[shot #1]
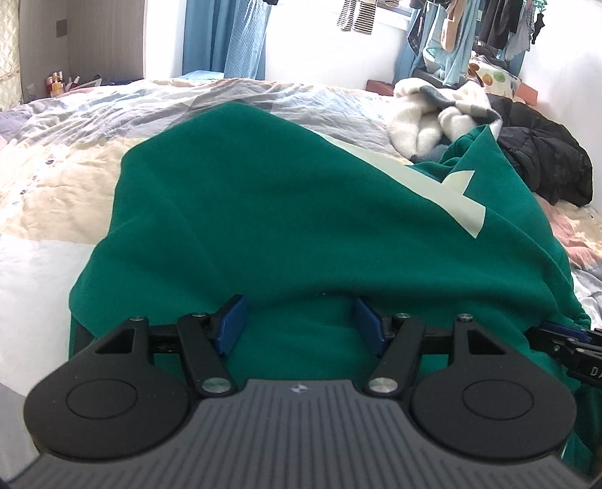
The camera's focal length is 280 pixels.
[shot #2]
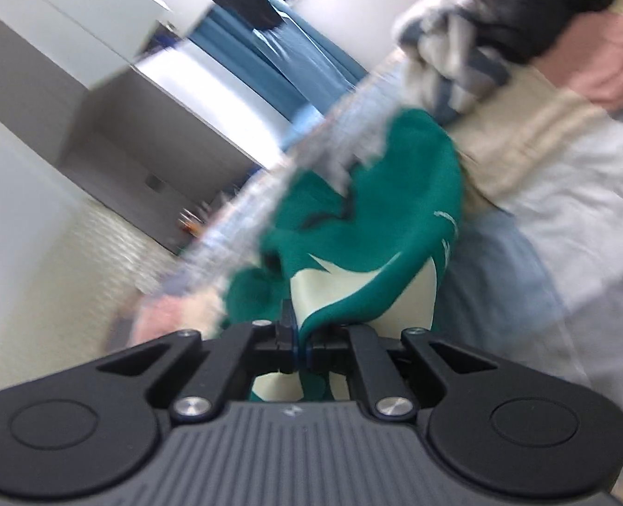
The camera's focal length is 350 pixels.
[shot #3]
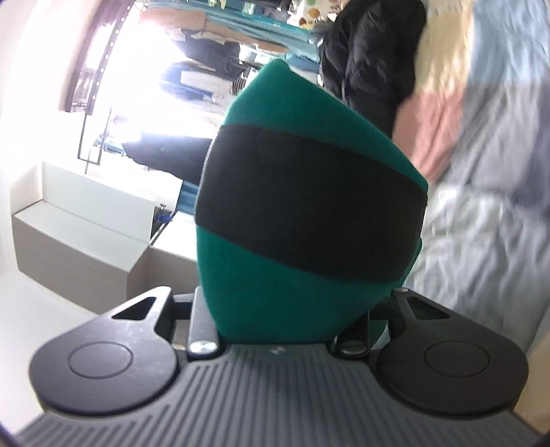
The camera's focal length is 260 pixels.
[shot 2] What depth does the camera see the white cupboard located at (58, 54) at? approx. 0.982 metres
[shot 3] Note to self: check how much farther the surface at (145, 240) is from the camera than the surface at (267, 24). approx. 0.309 metres
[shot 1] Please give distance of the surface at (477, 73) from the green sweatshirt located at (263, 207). approx. 1.803 metres
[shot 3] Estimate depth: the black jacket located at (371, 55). approx. 0.511 metres
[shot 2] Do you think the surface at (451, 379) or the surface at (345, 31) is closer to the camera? the surface at (451, 379)
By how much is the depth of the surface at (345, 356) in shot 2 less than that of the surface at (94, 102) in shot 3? 1.213 metres
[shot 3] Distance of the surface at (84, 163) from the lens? approx. 1.475 metres
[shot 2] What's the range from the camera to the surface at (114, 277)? approx. 1.296 metres
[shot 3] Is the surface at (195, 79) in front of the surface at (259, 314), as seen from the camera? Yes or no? no
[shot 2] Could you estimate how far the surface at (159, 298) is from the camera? approx. 1.033 metres
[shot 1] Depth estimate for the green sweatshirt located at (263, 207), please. approx. 0.157 metres
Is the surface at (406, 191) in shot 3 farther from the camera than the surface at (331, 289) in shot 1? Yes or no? no
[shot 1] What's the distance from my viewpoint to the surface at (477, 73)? approx. 1.237 metres
